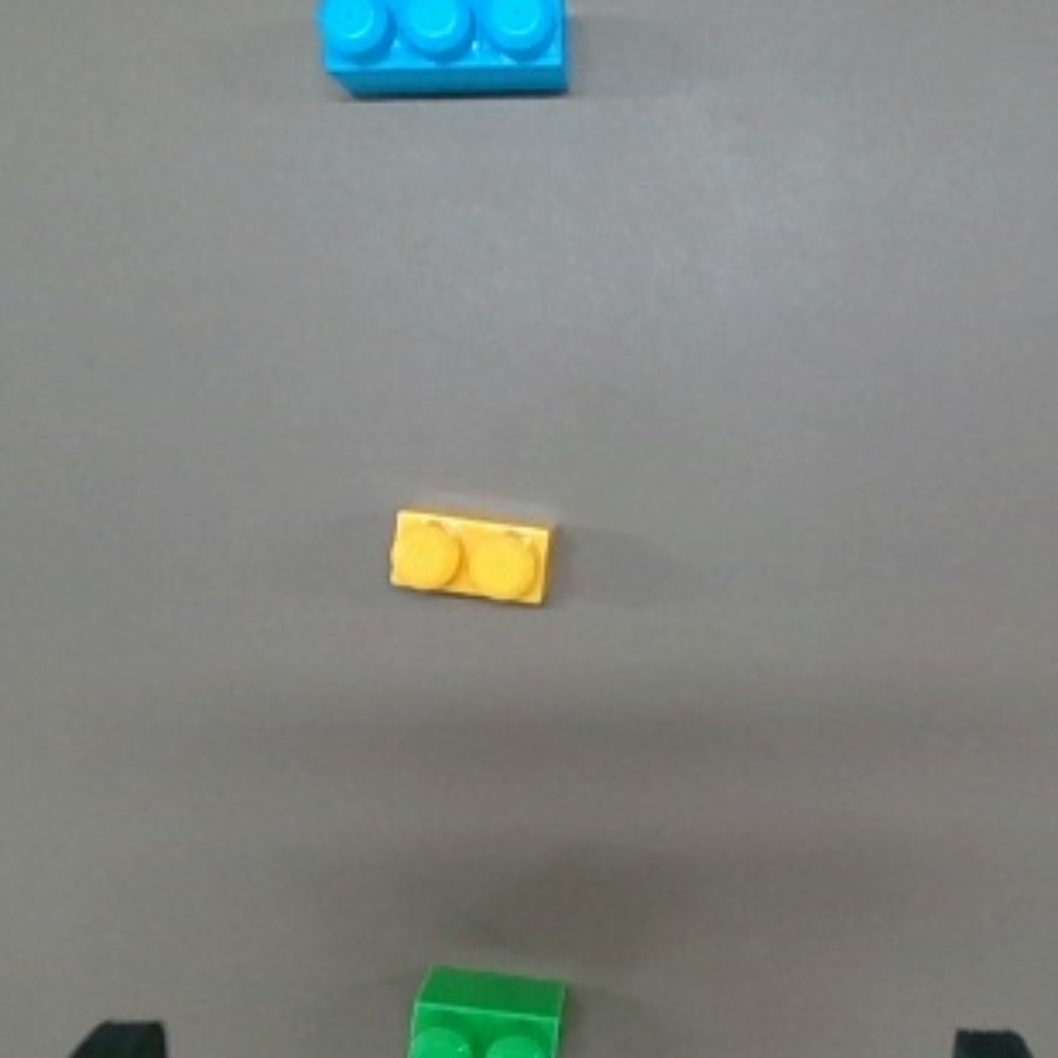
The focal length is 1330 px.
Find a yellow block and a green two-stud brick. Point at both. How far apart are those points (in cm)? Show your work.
Yellow block: pixel (474, 556), depth ≈ 53.6 cm
Green two-stud brick: pixel (487, 1032), depth ≈ 56.3 cm
Gap in the image plane ≈ 20.2 cm
Depth gap = 56.3 - 53.6 = 2.7 cm
Straight-line distance = √(gap in the image plane² + depth gap²) = √(20.2² + 2.7²) = 20.4 cm
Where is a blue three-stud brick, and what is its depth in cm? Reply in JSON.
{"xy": [439, 35], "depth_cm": 51.5}
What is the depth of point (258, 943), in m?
0.600
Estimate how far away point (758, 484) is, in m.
0.576
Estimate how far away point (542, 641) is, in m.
0.584
